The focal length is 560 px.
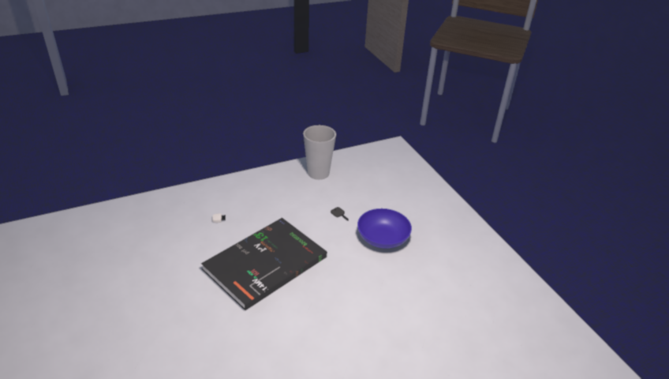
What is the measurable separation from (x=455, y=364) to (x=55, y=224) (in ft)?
2.776

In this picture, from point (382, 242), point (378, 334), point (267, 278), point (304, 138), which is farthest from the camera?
point (304, 138)

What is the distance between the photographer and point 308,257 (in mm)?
1089

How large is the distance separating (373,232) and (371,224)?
2.1cm

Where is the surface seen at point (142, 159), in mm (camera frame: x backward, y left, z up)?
(-2607, 901, 142)

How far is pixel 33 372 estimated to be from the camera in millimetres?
885

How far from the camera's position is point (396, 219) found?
1.189 meters

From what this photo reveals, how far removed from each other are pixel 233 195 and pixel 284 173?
142mm

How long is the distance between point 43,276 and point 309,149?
0.595 meters

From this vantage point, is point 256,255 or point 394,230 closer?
point 256,255

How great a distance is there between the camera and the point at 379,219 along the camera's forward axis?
3.921ft

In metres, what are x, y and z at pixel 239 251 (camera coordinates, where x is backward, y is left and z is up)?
(-1.096, 0.187, -0.122)

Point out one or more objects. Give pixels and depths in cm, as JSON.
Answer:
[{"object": "bowl", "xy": [384, 227], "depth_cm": 118.7}, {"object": "cup", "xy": [319, 150], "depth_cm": 125.8}, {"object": "book", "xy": [263, 262], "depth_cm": 107.4}]

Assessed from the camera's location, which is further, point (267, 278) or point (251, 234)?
point (251, 234)

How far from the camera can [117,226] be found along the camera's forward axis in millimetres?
1163

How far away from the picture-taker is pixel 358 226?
1145 millimetres

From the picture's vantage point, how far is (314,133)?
4.286ft

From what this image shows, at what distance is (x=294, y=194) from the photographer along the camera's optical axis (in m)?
1.271
